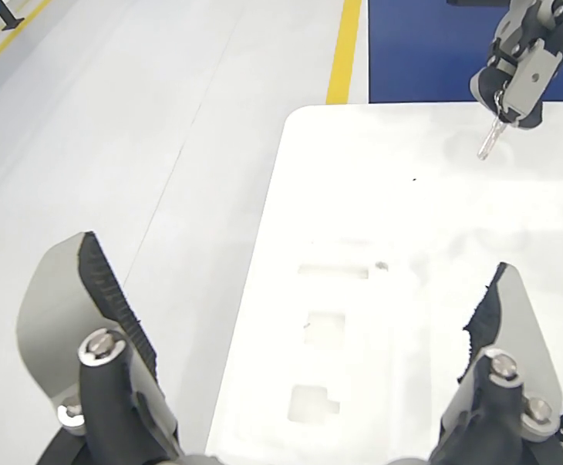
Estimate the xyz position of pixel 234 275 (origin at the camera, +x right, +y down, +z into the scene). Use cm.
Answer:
(-15.8, 14.7, 126.6)

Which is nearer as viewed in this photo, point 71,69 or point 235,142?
point 235,142

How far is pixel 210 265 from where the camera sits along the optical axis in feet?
4.297

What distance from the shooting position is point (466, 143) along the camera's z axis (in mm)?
618

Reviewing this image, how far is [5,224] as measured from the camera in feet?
5.350

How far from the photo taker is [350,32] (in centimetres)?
196.0

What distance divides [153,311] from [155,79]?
4.480 feet

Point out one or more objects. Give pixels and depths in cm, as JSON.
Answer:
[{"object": "blue cabinet", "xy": [405, 10], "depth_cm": 64.1}]

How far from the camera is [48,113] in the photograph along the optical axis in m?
2.056

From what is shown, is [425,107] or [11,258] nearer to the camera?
[425,107]

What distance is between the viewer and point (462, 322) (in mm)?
452

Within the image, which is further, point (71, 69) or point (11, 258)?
point (71, 69)

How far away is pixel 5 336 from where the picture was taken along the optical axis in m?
1.306

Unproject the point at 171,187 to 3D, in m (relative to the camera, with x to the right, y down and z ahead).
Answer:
(-0.451, -0.183, 1.555)

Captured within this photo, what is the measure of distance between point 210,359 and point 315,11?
1.992 metres

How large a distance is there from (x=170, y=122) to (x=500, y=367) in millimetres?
1895

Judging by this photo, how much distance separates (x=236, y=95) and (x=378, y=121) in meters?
1.292

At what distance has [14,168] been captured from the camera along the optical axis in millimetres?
1840
